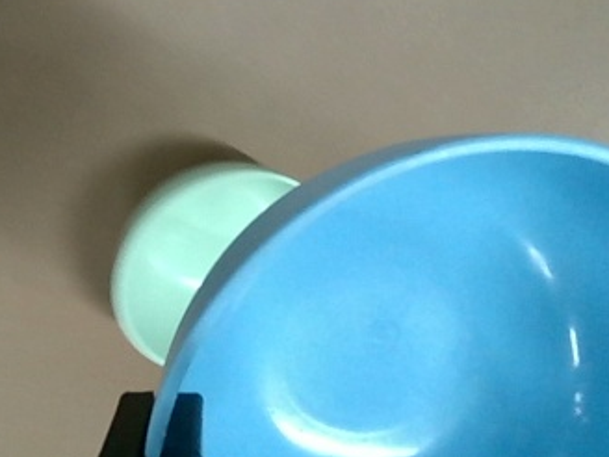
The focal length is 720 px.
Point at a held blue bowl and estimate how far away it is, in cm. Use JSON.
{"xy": [496, 378], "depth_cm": 18.6}
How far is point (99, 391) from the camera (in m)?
0.484
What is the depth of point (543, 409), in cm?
18.3
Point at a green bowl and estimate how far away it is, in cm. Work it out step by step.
Location: (190, 259)
Edges: (120, 327), (244, 162)
Size in pixels = √((244 - 120)² + (327 - 162)²) = 206 px
Physical size ≈ 11.7 cm
Distance = focal length × physical size / size in pixels = 720 × 11.7 / 206 = 40.9 cm
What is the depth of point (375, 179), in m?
0.127
